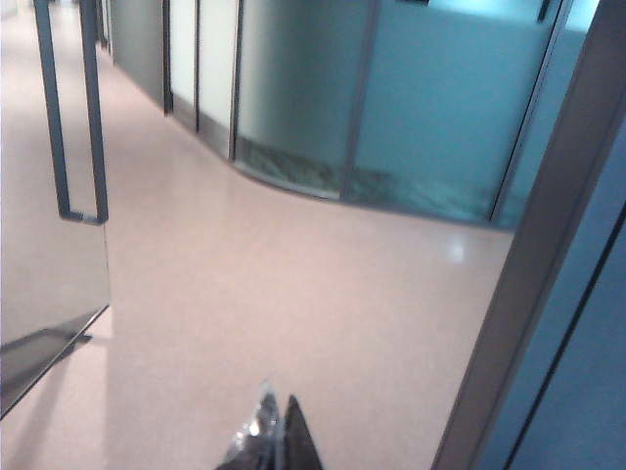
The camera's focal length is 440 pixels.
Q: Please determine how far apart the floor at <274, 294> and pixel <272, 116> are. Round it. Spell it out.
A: one hundred forty-three centimetres
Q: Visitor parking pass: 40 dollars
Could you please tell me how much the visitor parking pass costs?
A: 40 dollars
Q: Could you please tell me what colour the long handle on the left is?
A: The handle on the left is a dark blue-grey.
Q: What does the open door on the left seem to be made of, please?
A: Clear glass
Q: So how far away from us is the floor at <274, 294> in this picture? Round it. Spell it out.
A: one hundred eighty-seven centimetres
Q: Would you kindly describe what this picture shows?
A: It shows a view through an open doorway into a hallway with a smooth pinkish floor and a curved wall of bluish panels, with the tip of a gripper at the bottom.
